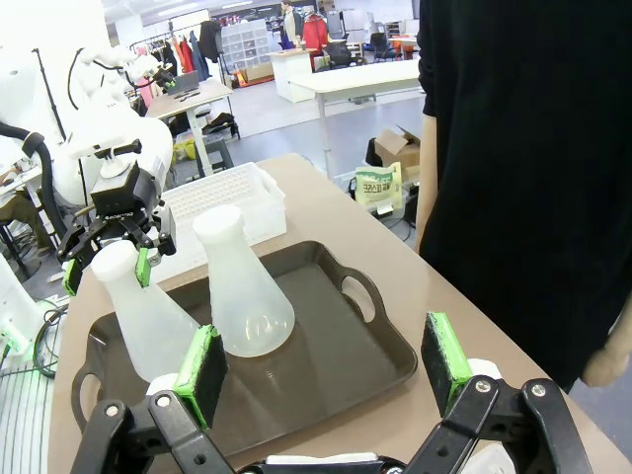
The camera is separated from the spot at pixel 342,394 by 35.9 cm.
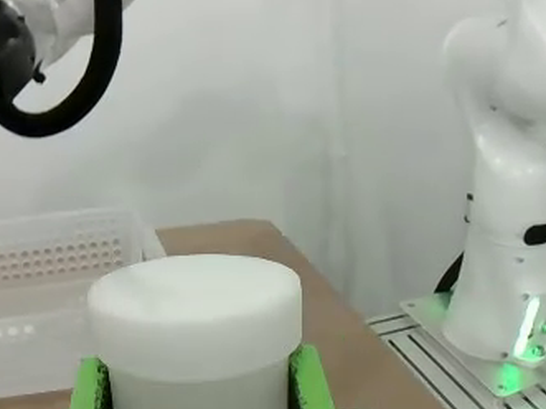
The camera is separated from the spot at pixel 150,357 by 11.9 cm.
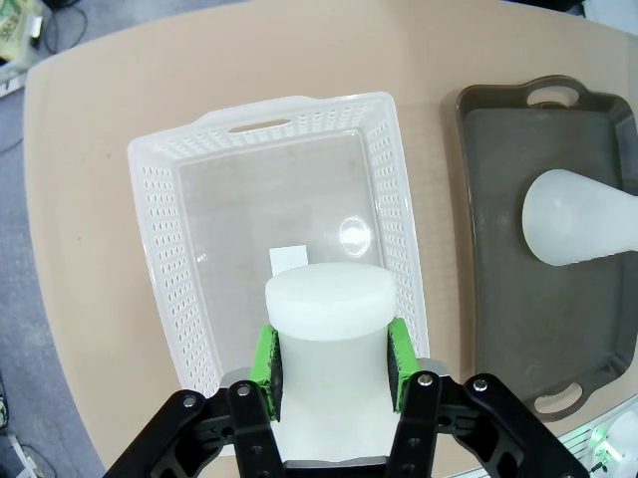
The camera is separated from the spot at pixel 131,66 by 30.8 cm.
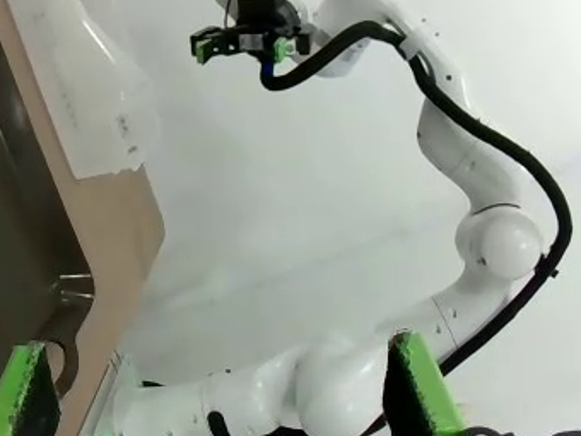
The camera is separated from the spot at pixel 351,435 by 89.2 cm.
